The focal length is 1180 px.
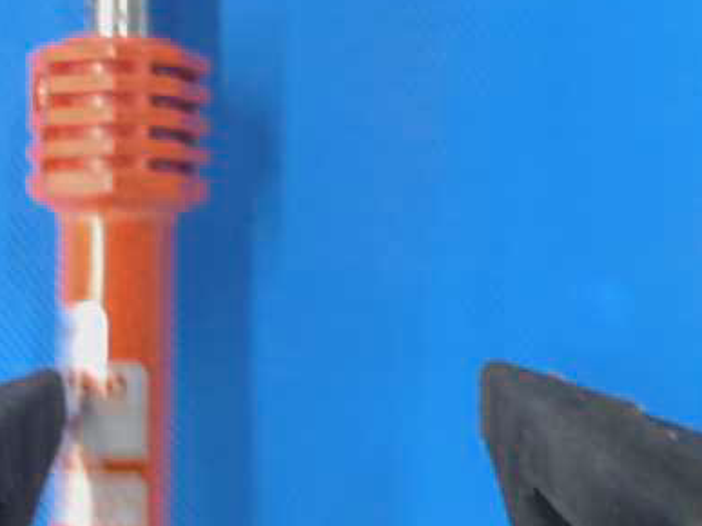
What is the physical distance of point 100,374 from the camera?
6.15 inches

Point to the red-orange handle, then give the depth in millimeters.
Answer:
(109, 492), 156 millimeters

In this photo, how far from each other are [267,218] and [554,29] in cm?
5.3

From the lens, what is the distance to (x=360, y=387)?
0.188m

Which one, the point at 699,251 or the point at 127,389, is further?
the point at 699,251

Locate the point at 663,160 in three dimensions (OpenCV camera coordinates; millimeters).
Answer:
(49, -16, 191)

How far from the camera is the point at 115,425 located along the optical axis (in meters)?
0.160

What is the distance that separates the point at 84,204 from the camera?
0.512 ft

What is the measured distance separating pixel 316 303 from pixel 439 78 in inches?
1.56

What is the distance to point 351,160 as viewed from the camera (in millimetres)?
185

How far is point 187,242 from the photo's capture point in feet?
0.600

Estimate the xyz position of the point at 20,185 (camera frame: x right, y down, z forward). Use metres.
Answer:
(-0.051, -0.012, 0.180)

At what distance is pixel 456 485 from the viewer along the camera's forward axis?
19.0cm

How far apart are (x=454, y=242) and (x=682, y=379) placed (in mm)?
44

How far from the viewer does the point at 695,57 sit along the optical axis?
0.625ft

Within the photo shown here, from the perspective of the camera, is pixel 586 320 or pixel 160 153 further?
pixel 586 320

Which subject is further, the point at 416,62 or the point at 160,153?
the point at 416,62

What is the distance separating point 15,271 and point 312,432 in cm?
5.3
